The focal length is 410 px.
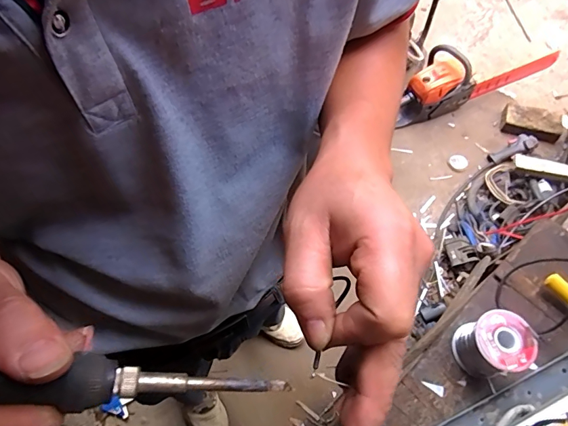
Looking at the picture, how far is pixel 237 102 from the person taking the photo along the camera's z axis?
9.88 inches

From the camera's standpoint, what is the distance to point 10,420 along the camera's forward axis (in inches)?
5.82

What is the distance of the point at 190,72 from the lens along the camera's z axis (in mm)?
224

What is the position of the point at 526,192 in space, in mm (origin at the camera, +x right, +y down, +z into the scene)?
(739, -63, 1255)

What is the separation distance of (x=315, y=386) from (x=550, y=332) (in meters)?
0.730

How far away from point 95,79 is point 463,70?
53.02 inches

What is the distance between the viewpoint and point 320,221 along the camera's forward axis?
20.3cm

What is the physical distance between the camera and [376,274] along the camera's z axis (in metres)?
0.173

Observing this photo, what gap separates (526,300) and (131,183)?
1.496ft

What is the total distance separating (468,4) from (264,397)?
175.5 cm

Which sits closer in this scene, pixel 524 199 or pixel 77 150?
pixel 77 150

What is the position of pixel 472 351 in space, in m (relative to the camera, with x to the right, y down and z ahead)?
(0.201, 0.147, 0.439)

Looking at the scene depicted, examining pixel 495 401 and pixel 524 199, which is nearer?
pixel 495 401

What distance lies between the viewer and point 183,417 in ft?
3.415

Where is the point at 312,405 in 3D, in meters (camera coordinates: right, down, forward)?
(0.075, 0.498, 1.066)

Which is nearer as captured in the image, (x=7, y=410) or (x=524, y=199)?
(x=7, y=410)

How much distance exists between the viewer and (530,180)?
1274 mm

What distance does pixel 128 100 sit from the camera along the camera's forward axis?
8.51 inches

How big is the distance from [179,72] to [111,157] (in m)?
0.064

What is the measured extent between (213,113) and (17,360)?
162mm

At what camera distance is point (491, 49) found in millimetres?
1723

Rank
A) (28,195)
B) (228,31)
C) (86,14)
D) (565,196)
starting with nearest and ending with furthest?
(86,14) → (228,31) → (28,195) → (565,196)

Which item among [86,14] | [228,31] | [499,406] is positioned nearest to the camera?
[86,14]
